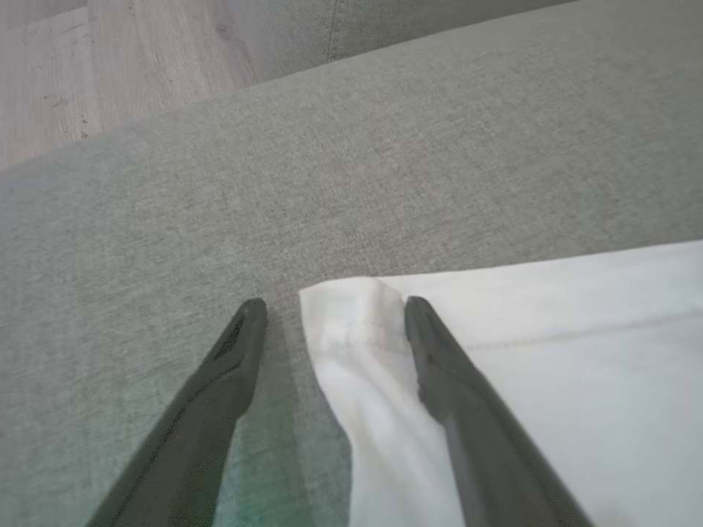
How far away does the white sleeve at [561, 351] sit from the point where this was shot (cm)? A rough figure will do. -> roughly 10 cm
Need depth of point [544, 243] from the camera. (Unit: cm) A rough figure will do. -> roughly 12 cm
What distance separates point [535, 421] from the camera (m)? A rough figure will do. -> roughly 0.09 m
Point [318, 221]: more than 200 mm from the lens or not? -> no
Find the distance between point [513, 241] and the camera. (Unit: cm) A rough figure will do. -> roughly 12 cm
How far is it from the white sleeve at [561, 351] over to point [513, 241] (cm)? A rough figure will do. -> roughly 4 cm
